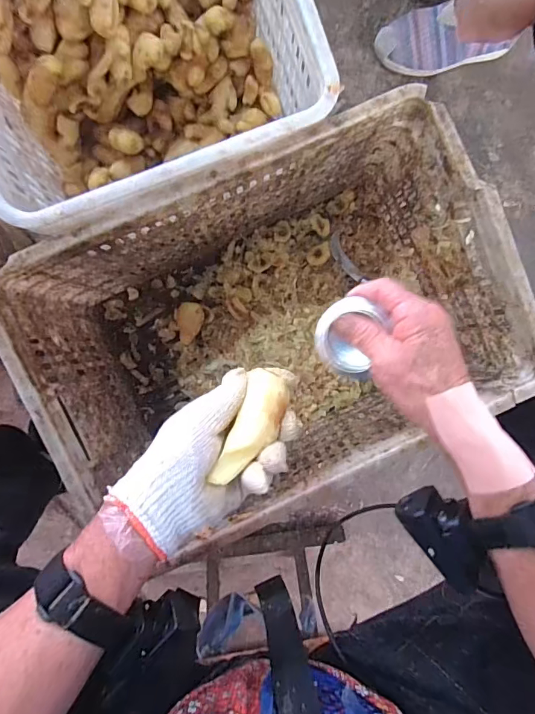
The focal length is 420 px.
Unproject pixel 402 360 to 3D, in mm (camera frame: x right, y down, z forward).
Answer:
(93, 2, 285)

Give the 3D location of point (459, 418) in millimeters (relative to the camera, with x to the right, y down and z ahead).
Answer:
(123, 39, 266)

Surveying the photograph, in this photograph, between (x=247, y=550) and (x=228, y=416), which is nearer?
(x=228, y=416)

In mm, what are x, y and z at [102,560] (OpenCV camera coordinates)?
(-109, 134, 290)

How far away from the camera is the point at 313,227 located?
674 mm

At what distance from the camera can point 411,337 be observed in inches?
11.25

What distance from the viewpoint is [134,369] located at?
693mm

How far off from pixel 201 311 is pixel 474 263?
15.75 inches

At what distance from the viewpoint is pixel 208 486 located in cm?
31.6

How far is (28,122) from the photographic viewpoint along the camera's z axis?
0.573 metres

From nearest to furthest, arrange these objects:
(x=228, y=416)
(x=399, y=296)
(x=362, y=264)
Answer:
(x=399, y=296), (x=228, y=416), (x=362, y=264)

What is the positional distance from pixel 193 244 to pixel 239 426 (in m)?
0.341

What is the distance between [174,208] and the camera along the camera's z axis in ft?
1.434

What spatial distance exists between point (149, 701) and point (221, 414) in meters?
0.250

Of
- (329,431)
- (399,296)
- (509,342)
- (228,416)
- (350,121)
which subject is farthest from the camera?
(329,431)

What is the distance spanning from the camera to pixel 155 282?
2.240 feet

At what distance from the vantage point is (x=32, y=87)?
1.685 ft

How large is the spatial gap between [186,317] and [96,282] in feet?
0.466

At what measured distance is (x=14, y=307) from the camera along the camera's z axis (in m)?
0.468

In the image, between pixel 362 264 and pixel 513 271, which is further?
pixel 362 264

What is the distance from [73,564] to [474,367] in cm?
51.3

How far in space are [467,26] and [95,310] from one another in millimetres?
719
